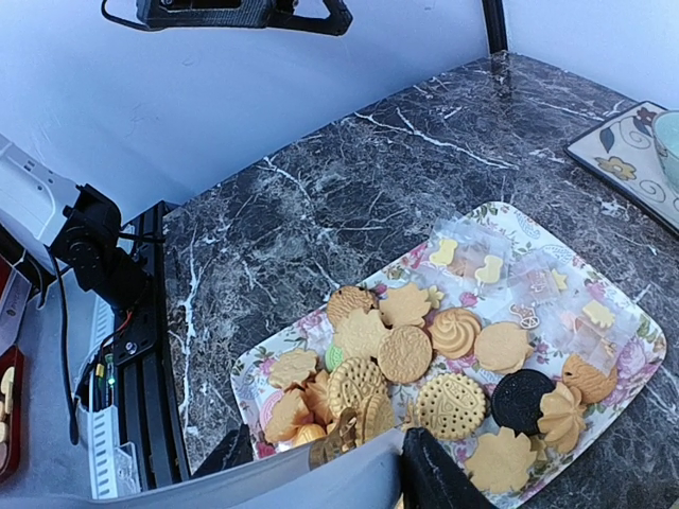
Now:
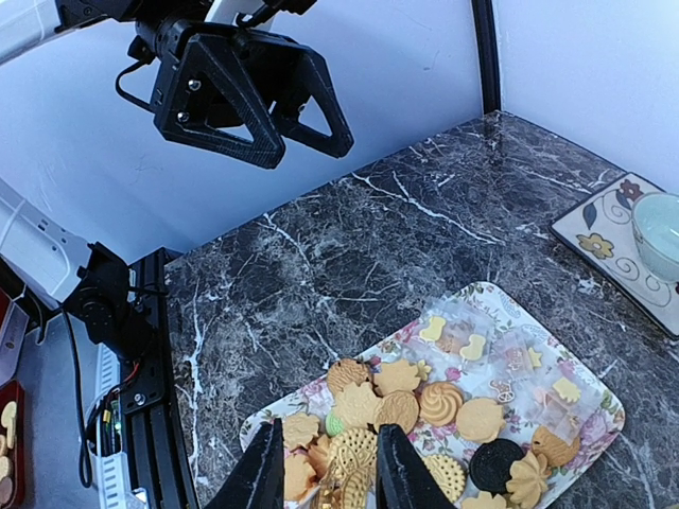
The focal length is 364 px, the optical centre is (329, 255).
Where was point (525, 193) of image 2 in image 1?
[537, 121]
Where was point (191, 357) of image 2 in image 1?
[186, 302]
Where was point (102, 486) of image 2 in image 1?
[92, 443]
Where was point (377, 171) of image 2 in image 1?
[380, 109]
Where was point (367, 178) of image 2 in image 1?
[370, 116]
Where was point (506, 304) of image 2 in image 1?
[524, 225]
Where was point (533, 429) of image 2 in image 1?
[563, 359]
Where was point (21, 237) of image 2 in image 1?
[6, 176]
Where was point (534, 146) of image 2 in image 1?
[543, 80]
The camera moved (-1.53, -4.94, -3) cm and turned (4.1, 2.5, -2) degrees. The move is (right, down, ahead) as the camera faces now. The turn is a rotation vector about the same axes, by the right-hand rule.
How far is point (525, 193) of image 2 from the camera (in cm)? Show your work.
Same point in image 1: (537, 121)
Lens distortion: too large to triangulate
Depth by eye ≈ 45.7 cm
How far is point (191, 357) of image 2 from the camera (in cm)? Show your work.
Same point in image 1: (186, 302)
Lens distortion: too large to triangulate
Depth by eye ≈ 40.7 cm
